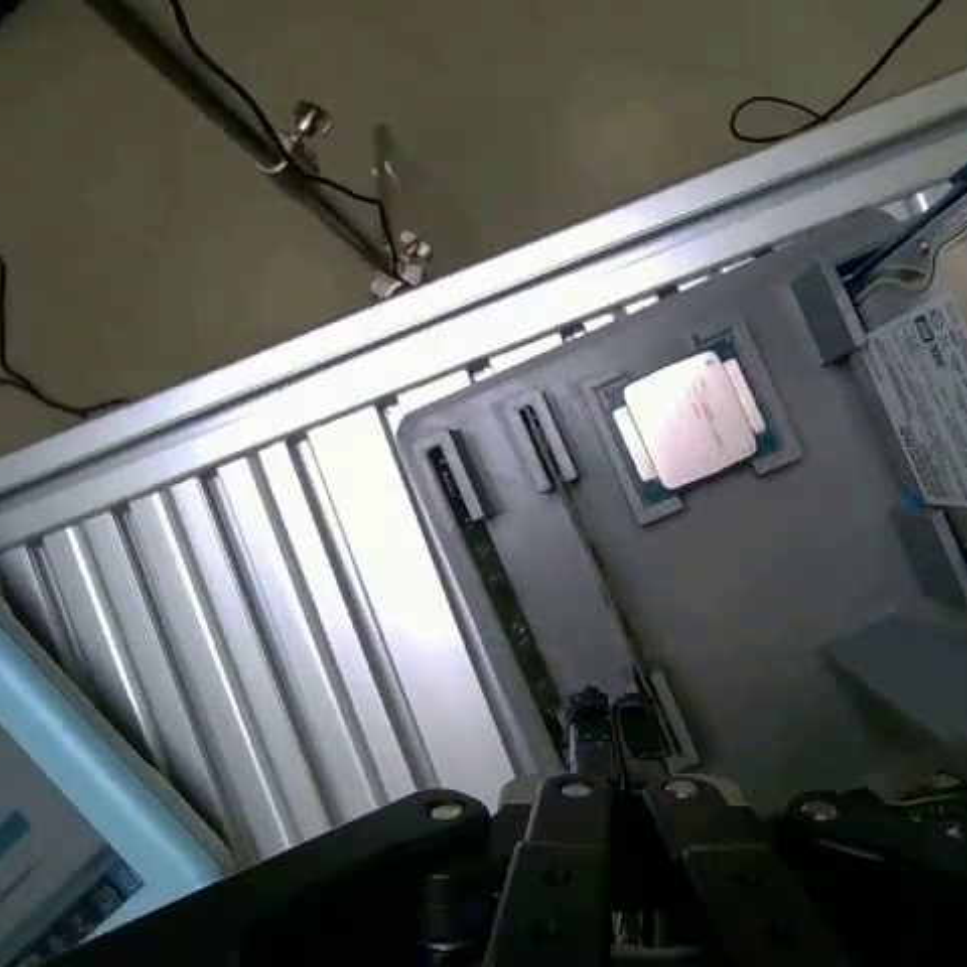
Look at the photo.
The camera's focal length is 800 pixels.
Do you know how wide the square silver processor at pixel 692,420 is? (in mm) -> 49
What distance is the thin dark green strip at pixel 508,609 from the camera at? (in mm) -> 291
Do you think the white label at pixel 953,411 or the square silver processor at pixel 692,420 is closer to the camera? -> white label
